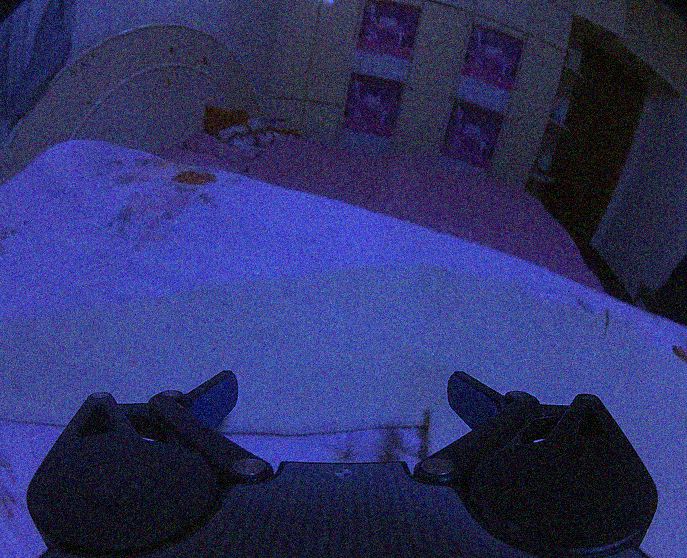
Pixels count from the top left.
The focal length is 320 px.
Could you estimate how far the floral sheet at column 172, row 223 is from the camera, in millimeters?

284 millimetres

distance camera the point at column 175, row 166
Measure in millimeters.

373 millimetres

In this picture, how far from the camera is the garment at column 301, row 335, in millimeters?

216 millimetres

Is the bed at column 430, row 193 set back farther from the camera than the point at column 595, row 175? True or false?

false

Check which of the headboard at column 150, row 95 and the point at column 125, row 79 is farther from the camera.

the headboard at column 150, row 95

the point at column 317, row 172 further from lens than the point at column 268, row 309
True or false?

true

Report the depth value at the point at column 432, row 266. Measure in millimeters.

309 millimetres

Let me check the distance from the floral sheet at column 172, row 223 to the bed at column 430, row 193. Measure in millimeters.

1138 millimetres

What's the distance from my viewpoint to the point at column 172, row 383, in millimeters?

172 millimetres

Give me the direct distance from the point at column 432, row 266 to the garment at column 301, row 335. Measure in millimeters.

159 millimetres

